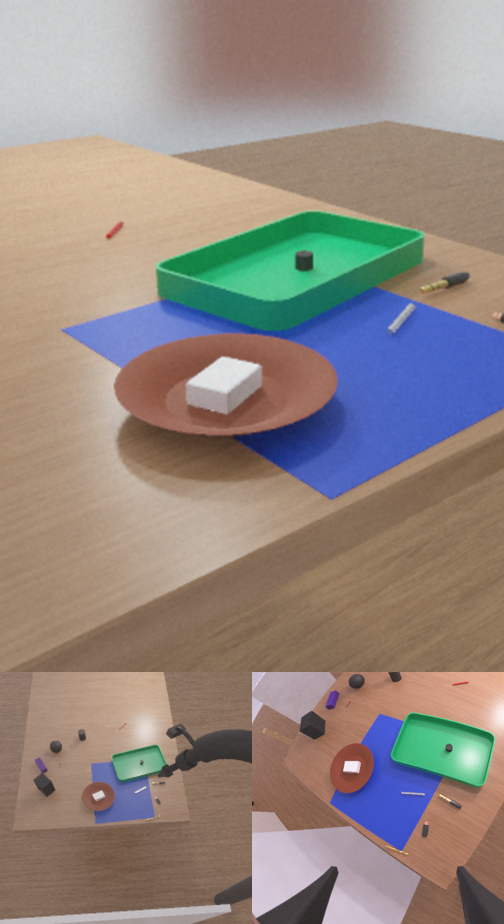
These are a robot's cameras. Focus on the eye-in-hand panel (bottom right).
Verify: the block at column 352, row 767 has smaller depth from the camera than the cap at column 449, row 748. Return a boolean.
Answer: false
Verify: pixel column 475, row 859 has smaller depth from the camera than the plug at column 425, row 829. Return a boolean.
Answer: false
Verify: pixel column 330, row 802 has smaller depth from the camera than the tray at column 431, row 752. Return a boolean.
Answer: false
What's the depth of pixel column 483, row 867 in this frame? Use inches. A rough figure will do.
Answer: 39 in
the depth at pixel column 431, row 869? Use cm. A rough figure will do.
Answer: 34 cm
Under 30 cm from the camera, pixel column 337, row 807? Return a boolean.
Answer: false
